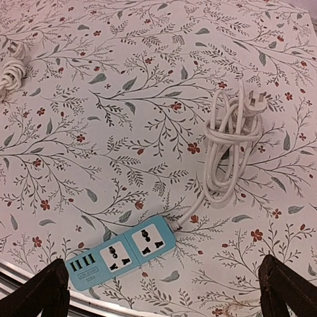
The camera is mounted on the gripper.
Query: How far is it, along the gripper's heading, from the fingertips to the teal strip @ x=121, y=251?
Result: about 5.3 inches
